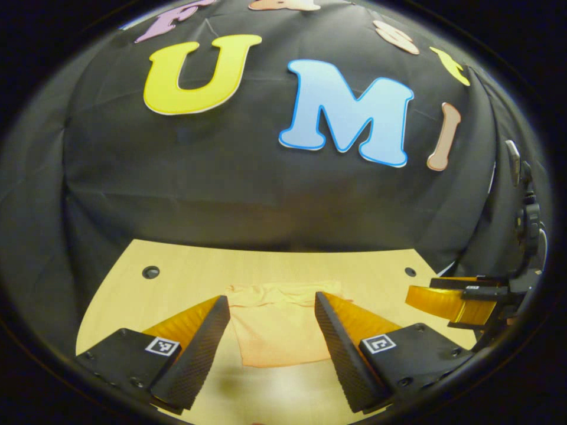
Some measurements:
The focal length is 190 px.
Say the depth of the point at column 303, row 107. (Unit: mm) Somewhere near 420 mm.
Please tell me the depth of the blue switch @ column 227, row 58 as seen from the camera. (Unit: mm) I can't find the blue switch in this picture.
At which pixel can you see the tabletop, and how far away, in mm? column 171, row 277, 486 mm
